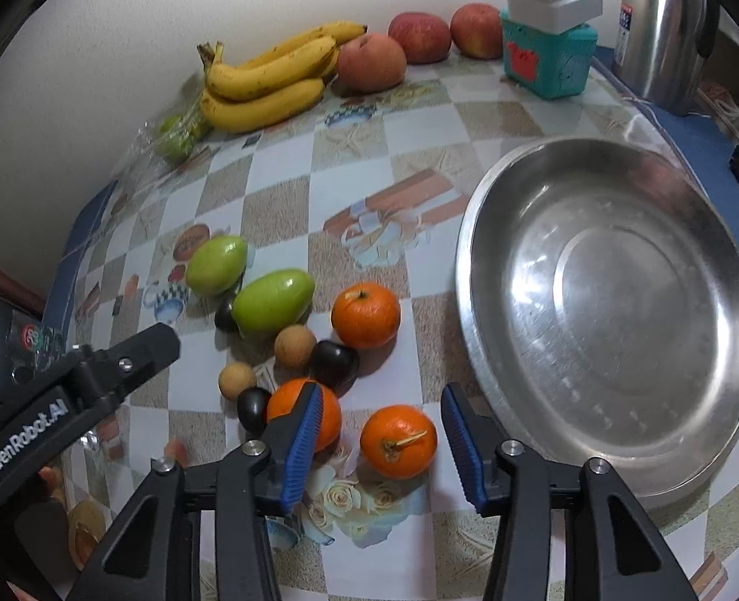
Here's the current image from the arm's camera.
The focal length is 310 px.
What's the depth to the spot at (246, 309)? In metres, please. From the lens, the spot at (246, 309) is about 0.168 metres away.
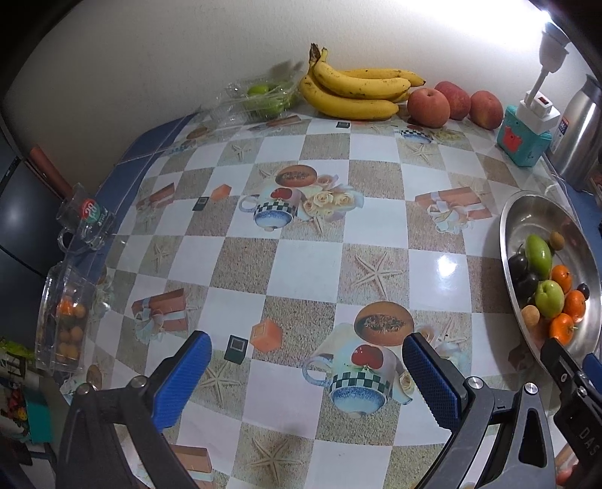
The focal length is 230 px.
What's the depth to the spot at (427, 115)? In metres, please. From the lens, the spot at (427, 115) is about 0.266 metres away.
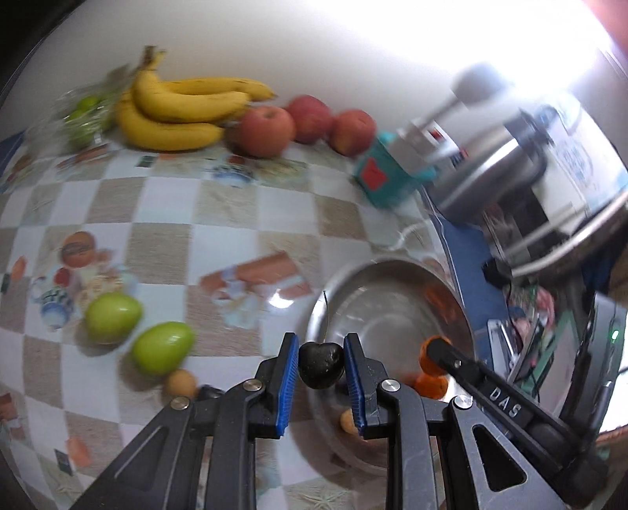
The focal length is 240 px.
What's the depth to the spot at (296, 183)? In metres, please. From the lens, the spot at (296, 183) is about 0.283 metres away.
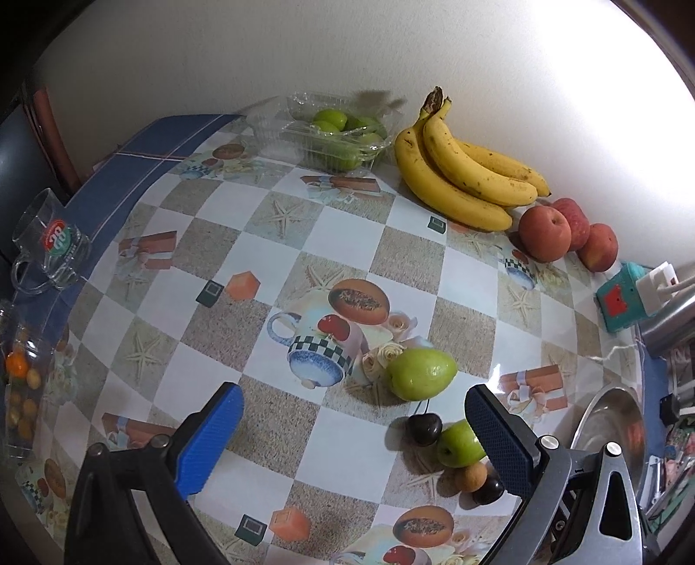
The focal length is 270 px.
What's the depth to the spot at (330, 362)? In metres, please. From the lens, the spot at (330, 362) is about 0.206 metres away.
